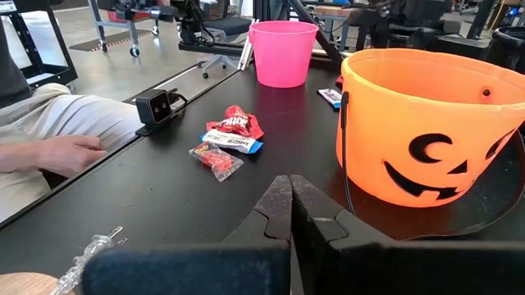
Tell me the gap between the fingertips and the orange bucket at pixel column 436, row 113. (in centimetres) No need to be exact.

17 cm.

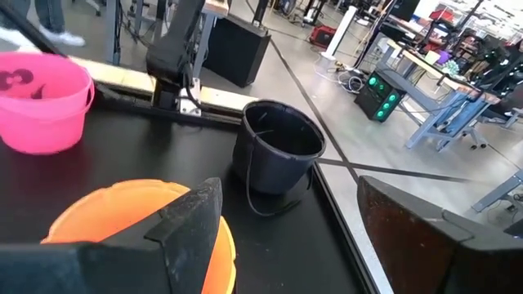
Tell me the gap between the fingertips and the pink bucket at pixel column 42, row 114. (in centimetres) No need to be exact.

43 cm.

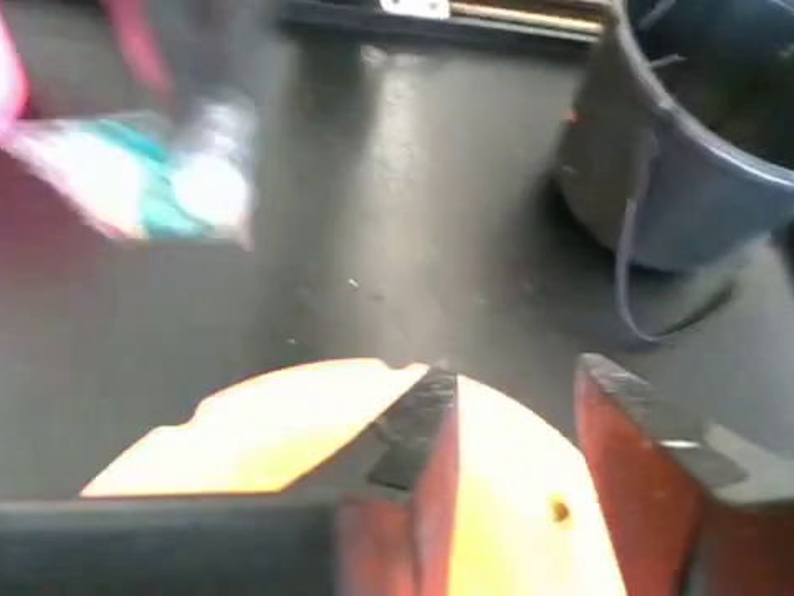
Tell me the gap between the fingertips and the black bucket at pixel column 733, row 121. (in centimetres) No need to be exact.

36 cm.

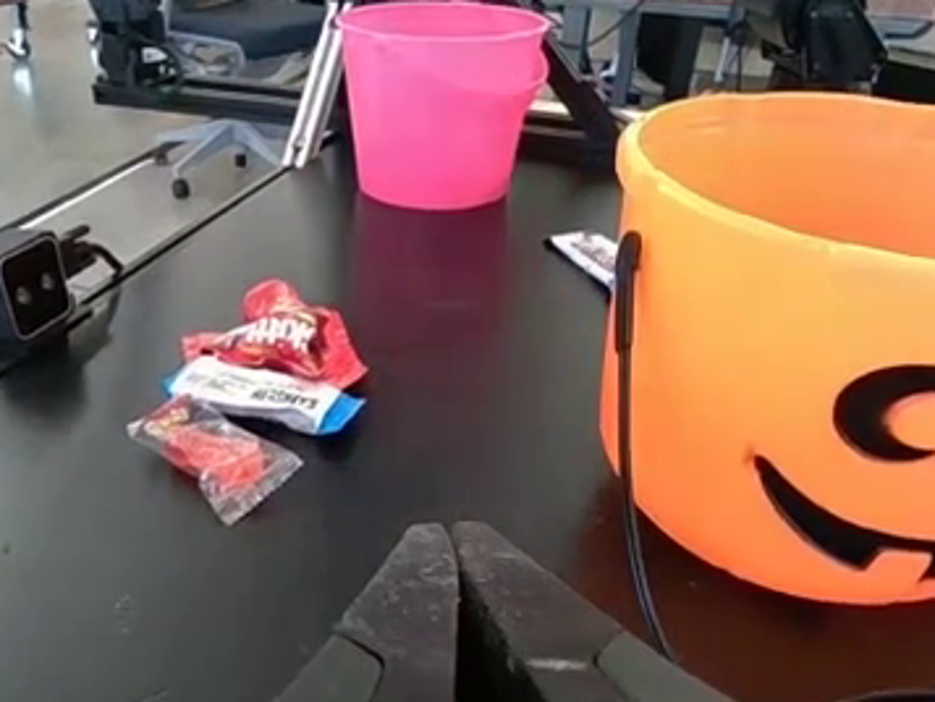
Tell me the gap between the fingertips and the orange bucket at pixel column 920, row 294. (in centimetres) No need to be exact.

17 cm.

